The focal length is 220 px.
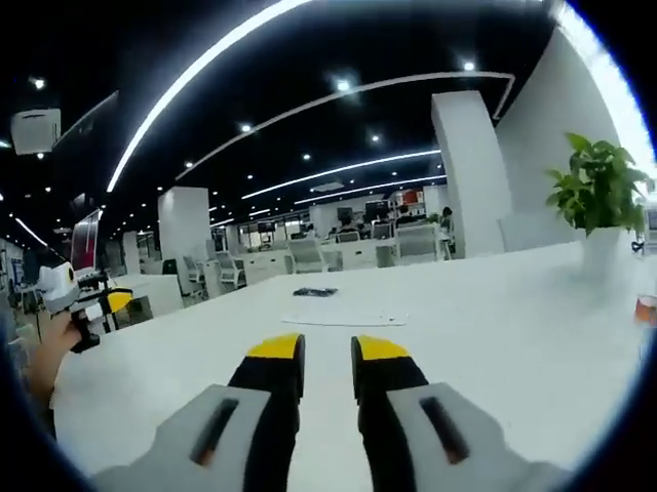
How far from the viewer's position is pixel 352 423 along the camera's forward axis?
0.556 ft

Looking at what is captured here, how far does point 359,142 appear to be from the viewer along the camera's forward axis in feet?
13.091

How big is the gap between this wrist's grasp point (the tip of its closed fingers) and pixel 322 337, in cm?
30.3

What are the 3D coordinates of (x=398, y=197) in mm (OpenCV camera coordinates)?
(1645, -1074, 4745)

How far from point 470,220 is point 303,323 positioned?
2.418 metres

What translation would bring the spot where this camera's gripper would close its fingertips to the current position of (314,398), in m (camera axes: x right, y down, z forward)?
(-0.027, 0.139, 0.094)

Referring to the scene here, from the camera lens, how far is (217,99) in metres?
2.073

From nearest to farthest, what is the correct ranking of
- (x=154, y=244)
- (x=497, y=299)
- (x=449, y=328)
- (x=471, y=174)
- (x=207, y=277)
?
(x=449, y=328) → (x=497, y=299) → (x=471, y=174) → (x=207, y=277) → (x=154, y=244)

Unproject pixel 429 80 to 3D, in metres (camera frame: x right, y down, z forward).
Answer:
(1.344, -2.155, 2.010)

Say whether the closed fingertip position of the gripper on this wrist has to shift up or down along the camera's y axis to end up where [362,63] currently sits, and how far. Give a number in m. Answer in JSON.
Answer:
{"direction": "up", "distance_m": 2.092}

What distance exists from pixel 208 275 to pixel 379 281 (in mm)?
3471

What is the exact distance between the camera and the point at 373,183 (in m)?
4.798

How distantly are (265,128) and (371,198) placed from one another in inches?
111.01

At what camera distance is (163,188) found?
3.963m

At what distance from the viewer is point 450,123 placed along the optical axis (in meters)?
2.023

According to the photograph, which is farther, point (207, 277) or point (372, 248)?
point (207, 277)

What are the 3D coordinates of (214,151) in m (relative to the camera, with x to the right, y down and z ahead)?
(-2.039, -1.667, 3.261)

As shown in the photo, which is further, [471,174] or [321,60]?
[471,174]

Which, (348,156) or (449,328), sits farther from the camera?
(348,156)

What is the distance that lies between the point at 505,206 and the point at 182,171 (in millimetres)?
5592

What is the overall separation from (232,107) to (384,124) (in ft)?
8.164

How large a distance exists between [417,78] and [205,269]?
169.44 inches

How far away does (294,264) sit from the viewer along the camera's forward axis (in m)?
2.699

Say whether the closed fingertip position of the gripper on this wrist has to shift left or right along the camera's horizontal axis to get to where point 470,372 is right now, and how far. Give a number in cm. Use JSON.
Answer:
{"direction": "right", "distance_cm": 17.6}

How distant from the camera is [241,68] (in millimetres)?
1643

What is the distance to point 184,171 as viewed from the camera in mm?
3662

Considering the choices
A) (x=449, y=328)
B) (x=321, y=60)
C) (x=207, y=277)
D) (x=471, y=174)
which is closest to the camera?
(x=449, y=328)
